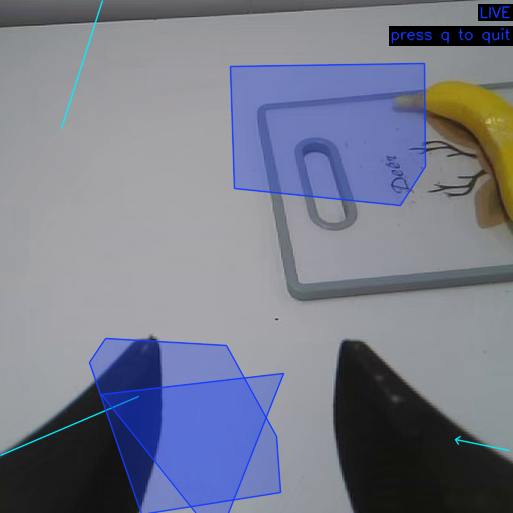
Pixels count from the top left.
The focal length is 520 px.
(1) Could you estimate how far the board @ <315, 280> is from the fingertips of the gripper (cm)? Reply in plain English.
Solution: Distance from the fingertips to the board @ <315, 280>: 27.9 cm.
